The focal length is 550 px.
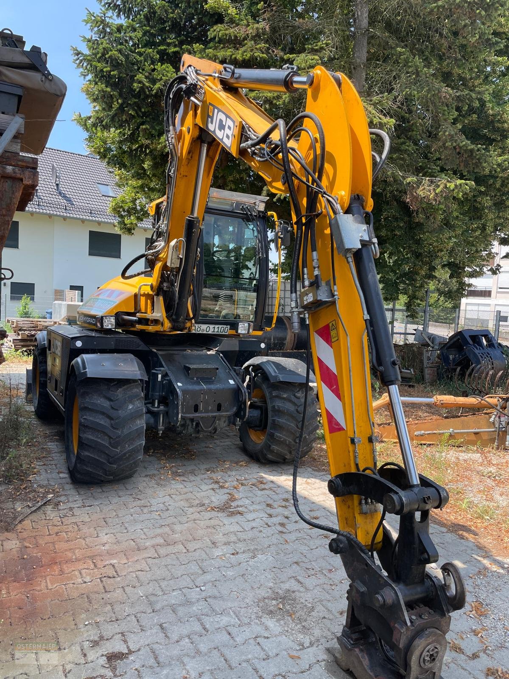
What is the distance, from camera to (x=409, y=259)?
37.8ft

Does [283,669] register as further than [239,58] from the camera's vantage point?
No

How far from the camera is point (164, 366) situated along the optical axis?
18.2 ft

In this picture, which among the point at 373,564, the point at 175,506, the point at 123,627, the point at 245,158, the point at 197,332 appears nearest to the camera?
the point at 373,564

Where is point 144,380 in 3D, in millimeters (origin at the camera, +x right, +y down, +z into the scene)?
(-1051, 389, 5203)

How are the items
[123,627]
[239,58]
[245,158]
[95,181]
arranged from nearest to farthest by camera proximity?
[123,627] < [245,158] < [239,58] < [95,181]

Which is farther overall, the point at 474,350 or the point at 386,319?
the point at 474,350

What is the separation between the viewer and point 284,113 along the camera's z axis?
9.84 metres

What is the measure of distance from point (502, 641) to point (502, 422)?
12.1 ft

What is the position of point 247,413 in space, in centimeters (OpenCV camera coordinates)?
(-7, 78, 572)

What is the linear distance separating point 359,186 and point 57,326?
5147 millimetres

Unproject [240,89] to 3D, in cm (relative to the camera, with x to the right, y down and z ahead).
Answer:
(-11, -206, 450)

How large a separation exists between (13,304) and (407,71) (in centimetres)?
1756

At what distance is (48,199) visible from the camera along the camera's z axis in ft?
74.6

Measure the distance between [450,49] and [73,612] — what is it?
11374 millimetres

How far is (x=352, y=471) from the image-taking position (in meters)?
2.72

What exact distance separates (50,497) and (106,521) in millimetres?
727

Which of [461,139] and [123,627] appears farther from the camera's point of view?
[461,139]

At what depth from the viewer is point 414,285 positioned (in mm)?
12641

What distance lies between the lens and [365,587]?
2.49 m

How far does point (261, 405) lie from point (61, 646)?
3341 millimetres

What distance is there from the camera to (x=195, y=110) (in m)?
4.76

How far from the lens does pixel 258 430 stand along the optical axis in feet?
19.7
